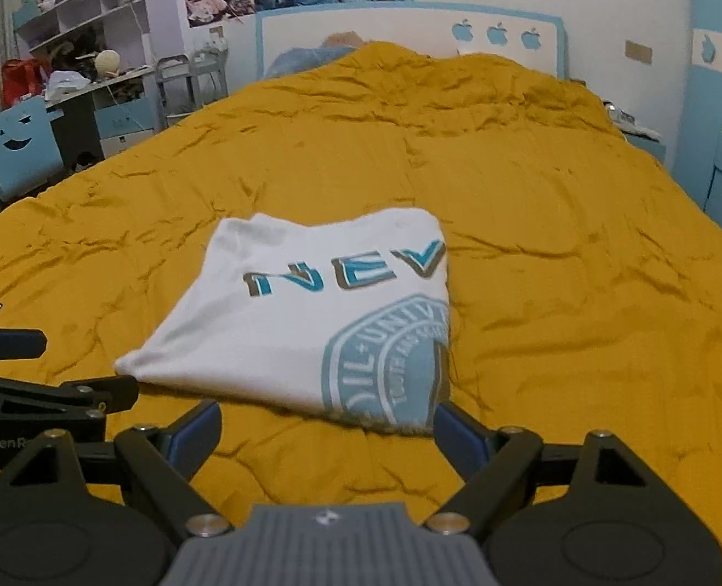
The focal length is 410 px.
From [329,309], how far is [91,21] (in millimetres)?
2725

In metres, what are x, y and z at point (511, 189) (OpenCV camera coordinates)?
(0.260, -0.178, 0.658)

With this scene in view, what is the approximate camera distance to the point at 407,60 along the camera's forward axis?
148.9 centimetres

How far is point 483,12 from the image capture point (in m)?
1.639

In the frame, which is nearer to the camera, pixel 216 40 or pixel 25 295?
pixel 25 295

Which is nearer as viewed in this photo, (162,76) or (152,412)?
(152,412)

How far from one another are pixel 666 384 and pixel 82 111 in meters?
2.741

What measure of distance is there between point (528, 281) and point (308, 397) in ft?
0.930

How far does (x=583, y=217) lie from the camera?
0.566 metres

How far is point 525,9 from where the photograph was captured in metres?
1.598

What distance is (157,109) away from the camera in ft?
5.970

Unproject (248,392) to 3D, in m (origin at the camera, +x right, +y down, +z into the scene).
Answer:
(-0.081, 0.072, 0.280)

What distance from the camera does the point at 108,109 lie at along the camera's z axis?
1825 mm

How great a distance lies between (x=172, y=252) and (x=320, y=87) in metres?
1.151

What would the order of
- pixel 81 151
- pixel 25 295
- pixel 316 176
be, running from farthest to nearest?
pixel 81 151 > pixel 316 176 > pixel 25 295

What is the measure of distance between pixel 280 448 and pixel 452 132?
0.971m

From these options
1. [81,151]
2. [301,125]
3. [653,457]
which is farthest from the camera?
[81,151]

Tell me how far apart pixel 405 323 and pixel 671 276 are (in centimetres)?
40.5

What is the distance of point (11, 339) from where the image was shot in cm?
18.0

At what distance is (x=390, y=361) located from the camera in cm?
28.8

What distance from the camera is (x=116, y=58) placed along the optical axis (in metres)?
1.630

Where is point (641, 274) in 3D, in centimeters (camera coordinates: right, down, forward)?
(35.3, -2.7, 42.5)
